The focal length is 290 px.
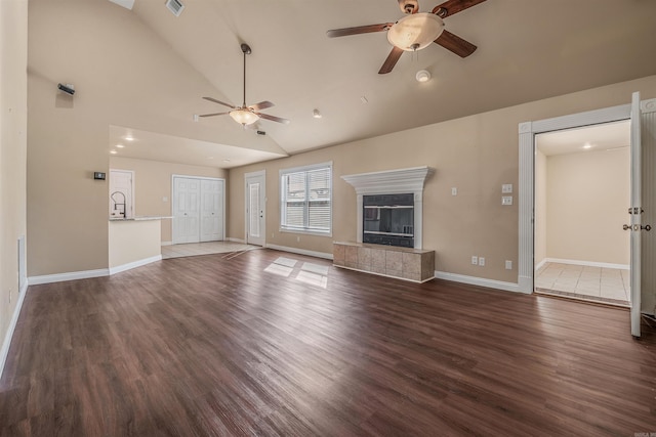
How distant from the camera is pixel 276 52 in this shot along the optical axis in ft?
14.4

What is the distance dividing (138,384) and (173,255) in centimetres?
571

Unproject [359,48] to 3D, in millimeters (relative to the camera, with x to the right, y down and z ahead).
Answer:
(413, -2249, 3801)

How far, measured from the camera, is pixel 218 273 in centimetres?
507

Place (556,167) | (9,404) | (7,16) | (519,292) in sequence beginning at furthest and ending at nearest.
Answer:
1. (556,167)
2. (519,292)
3. (7,16)
4. (9,404)

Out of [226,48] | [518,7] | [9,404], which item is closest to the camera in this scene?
[9,404]

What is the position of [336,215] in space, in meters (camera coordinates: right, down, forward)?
(0.20, -0.07, 6.48)

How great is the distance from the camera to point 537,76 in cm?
346

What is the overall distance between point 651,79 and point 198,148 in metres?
7.56

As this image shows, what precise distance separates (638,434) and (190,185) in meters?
10.1

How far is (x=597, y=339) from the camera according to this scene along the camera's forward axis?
2.52 meters

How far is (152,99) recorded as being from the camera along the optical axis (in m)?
5.29

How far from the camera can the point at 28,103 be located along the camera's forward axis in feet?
13.9

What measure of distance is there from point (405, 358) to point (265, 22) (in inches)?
174

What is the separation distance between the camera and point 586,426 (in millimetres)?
1494

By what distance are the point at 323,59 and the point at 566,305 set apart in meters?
4.50

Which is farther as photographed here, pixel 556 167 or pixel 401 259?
pixel 556 167

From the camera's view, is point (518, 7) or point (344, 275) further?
point (344, 275)

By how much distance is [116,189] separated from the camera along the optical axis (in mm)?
7824

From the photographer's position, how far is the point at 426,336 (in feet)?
8.45

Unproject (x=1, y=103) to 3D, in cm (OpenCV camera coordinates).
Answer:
(-235, -82, 207)

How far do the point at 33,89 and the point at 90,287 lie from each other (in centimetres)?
305
